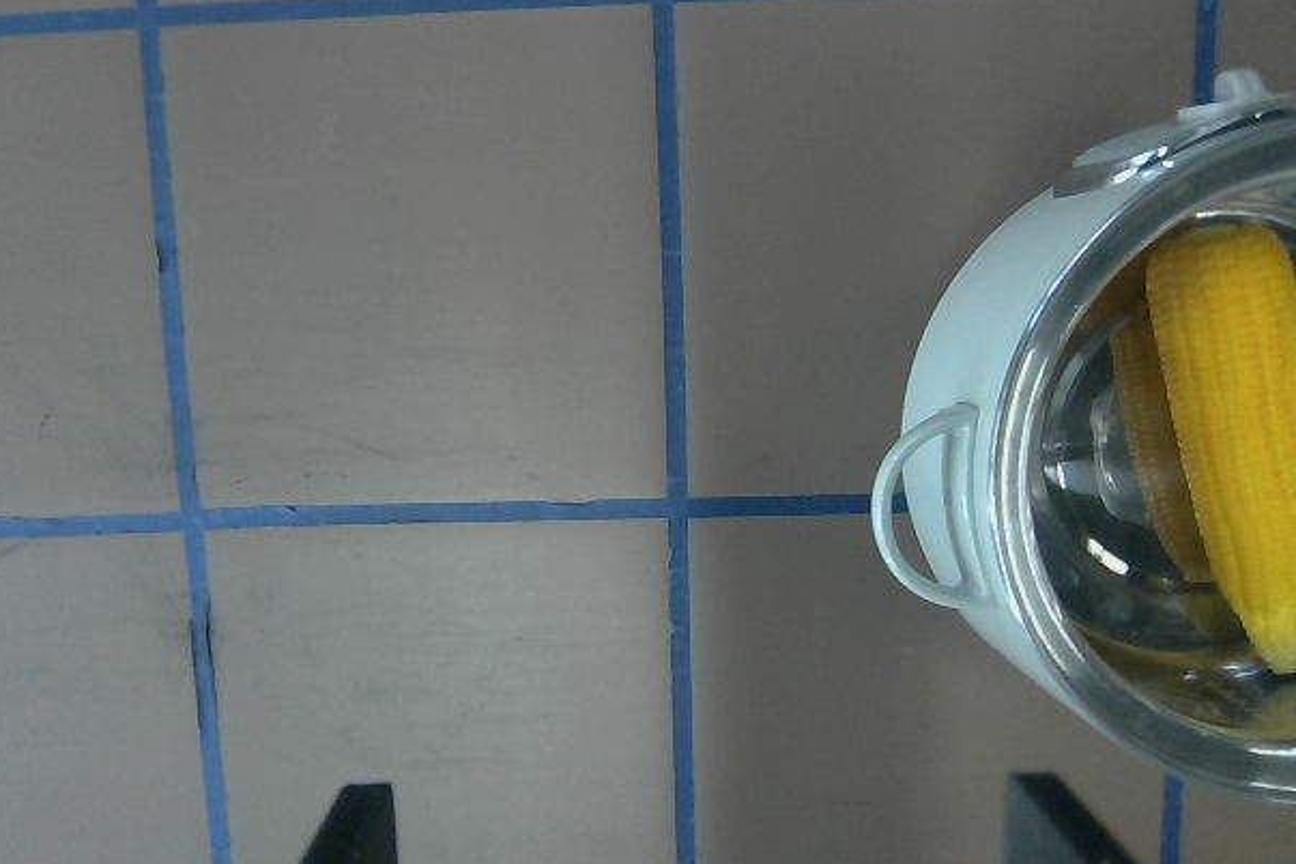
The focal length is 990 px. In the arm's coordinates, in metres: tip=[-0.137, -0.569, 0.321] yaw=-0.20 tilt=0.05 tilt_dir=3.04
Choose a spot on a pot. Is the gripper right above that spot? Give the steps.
Pot: pixel (1213, 703)
Going straight down, the gripper lands at: (673, 489)
Error right in the picture ~ 0.214 m
Error up in the picture ~ -0.073 m
Picture right, in the arm's axes = (cos(yaw), sin(yaw)) = (cos(-0.20), sin(-0.20)) = (0.980, -0.199)
Picture up, in the arm's axes = (-sin(yaw), cos(yaw)) = (0.199, 0.980)
Move = error right * picture right + error up * picture up = 0.214 * (0.980, -0.199) + (-0.073) * (0.199, 0.980) = (0.195, -0.114) m
Goal = tip + move = (-0.137, -0.569) + (0.195, -0.114) = (0.058, -0.683) m
Length of the move = sqrt(0.195**2 + (-0.114)**2) = 0.226 m
Lined up (within 0.02 m)? 0.226 >= 0.02, so no
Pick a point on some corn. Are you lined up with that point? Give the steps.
Corn: pixel (1221, 284)
Going straight down, the gripper lands at: (673, 489)
Error right in the picture ~ 0.202 m
Error up in the picture ~ 0.092 m
Picture right, in the arm's axes = (cos(yaw), sin(yaw)) = (cos(-0.20), sin(-0.20)) = (0.980, -0.199)
Picture up, in the arm's axes = (-sin(yaw), cos(yaw)) = (0.199, 0.980)
Move = error right * picture right + error up * picture up = 0.202 * (0.980, -0.199) + 0.092 * (0.199, 0.980) = (0.216, 0.050) m
Goal = tip + move = (-0.137, -0.569) + (0.216, 0.050) = (0.079, -0.519) m
Length of the move = sqrt(0.216**2 + 0.050**2) = 0.222 m
Lined up (within 0.02 m)? 0.222 >= 0.02, so no
